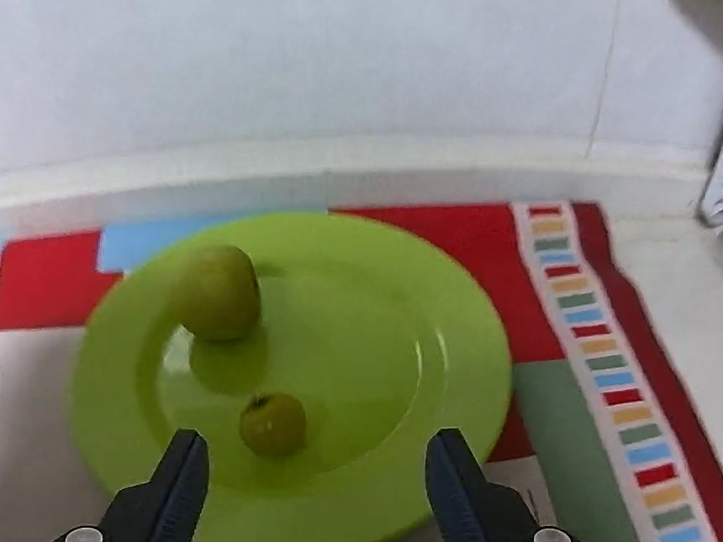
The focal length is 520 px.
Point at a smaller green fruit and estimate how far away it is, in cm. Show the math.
Position in the image: (274, 423)
Endpoints: (239, 426), (306, 426)
Apparent size = 306 - 239 = 67 px
True size: about 2.8 cm
Distance = focal length * true size / apparent size = 520 * 2.8 / 67 = 21.7 cm
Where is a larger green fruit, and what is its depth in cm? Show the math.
Position in the image: (219, 292)
Endpoints: (205, 251), (225, 342)
Apparent size = sqrt((225 - 205)^2 + (342 - 251)^2) = 93 px
True size: about 4.7 cm
Distance = focal length * true size / apparent size = 520 * 4.7 / 93 = 26.3 cm
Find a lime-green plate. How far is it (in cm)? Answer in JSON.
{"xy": [445, 328], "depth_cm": 26.5}
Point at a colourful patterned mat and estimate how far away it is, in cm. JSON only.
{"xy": [604, 312], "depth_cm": 28.8}
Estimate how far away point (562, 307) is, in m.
0.293
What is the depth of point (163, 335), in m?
0.276
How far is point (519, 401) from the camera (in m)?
0.247
